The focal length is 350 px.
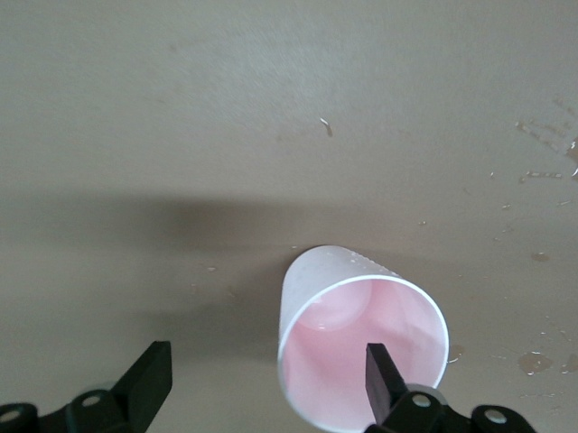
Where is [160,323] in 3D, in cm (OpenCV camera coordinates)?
(-8.3, 6.5, 21.9)

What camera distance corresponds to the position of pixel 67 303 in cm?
20.8

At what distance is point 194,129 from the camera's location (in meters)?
0.20

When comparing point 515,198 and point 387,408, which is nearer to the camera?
point 387,408

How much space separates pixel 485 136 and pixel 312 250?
0.13 metres

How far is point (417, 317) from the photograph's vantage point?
172 mm

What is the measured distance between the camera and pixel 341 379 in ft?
0.61

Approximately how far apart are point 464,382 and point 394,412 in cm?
20.0

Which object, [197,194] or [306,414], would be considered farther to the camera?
[197,194]

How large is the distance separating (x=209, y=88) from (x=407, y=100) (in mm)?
117

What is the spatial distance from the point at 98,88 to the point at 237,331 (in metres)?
0.16

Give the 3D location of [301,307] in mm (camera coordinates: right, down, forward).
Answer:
(4, 35, 142)

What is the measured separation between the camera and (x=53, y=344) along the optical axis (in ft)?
0.70

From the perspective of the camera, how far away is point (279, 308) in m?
0.23

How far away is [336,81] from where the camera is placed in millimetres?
203

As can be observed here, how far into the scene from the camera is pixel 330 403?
16.7cm

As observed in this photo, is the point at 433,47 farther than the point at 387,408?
Yes

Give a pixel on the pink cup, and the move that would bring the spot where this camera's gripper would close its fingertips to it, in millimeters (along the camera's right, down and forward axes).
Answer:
(348, 346), offset (44, 14, 46)
